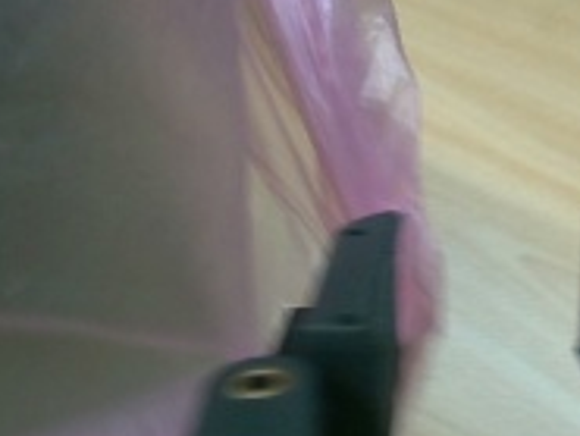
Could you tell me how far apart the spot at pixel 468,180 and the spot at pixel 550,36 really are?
about 10.9 centimetres
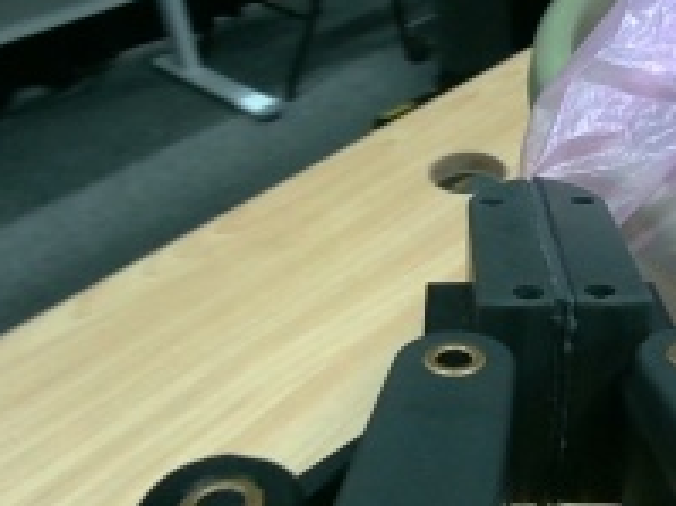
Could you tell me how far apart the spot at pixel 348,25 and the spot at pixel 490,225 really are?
about 234.7 centimetres
